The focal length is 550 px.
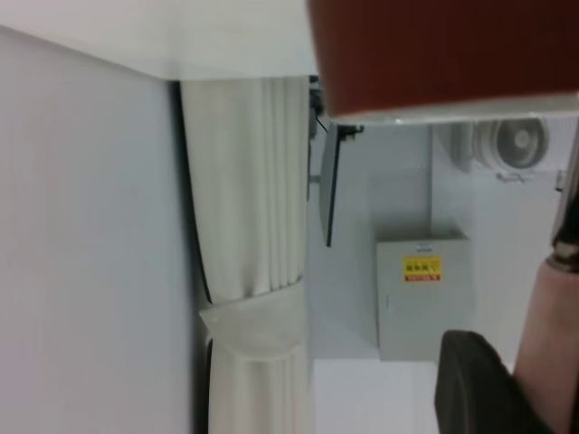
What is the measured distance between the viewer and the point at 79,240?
471 millimetres

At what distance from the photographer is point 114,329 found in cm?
54.4

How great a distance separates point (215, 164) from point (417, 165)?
211.3 centimetres

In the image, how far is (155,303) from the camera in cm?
65.4

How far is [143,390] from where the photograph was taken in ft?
2.042

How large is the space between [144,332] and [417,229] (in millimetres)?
2284

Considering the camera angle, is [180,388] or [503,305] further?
[503,305]

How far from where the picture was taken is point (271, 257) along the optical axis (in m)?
0.774

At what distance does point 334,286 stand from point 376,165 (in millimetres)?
672

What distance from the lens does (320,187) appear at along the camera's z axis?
5.564 feet

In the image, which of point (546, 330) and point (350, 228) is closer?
point (546, 330)

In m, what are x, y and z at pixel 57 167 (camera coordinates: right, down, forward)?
(-0.179, -0.043, 0.436)

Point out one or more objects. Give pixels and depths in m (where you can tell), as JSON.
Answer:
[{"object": "cup wall", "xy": [443, 54]}, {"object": "spoon handle", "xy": [554, 344], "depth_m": 0.115}]

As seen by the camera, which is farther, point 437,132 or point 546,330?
point 437,132

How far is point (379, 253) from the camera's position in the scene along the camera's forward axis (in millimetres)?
2767

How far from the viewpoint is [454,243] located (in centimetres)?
268.7

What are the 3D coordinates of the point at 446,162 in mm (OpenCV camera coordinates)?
(780, -287, 2664)

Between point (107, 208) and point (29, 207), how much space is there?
0.128 metres
